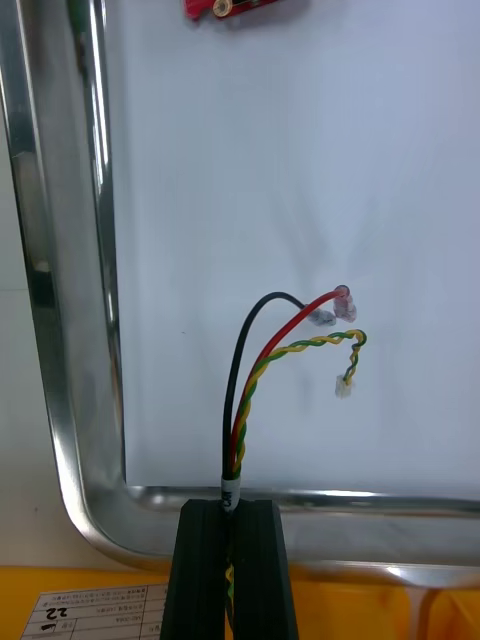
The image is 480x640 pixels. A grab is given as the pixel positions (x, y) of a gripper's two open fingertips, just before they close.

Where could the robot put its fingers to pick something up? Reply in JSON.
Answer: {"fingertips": [[230, 399], [293, 316]]}

